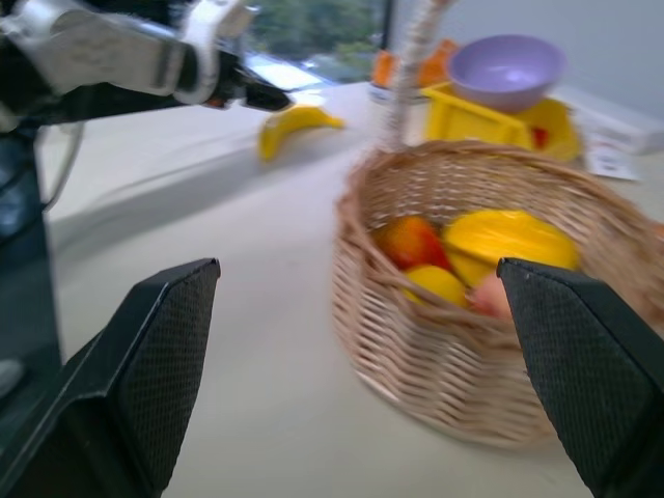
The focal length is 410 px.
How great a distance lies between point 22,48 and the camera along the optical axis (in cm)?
27.1

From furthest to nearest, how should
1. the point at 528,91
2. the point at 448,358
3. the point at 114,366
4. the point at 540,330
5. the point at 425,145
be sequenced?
the point at 528,91 > the point at 425,145 > the point at 448,358 > the point at 540,330 > the point at 114,366

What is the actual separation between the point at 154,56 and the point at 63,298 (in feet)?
0.697

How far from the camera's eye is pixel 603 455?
64mm

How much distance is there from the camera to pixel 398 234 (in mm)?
312

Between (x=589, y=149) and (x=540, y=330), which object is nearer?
(x=540, y=330)

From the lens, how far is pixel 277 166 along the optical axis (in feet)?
1.615

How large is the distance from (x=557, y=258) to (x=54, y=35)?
383 millimetres

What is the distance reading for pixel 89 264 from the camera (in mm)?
349

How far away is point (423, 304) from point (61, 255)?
0.320 meters

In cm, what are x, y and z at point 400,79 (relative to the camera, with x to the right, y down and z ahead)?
(4.7, -10.9, 26.3)

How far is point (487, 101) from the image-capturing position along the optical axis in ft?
1.581

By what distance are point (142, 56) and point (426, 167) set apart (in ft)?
0.827

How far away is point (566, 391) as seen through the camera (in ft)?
0.243

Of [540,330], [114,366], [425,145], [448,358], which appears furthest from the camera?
[425,145]

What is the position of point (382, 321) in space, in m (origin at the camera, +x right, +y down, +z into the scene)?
(0.030, 0.040, 0.225)

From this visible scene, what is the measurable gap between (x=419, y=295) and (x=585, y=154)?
505mm

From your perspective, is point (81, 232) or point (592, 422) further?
point (81, 232)

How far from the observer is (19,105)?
0.283 meters

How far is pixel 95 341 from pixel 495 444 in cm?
23.8

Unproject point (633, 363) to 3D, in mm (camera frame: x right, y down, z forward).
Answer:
(45, 17, 59)

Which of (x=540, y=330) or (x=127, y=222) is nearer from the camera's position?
(x=540, y=330)

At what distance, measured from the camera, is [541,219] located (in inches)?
13.04
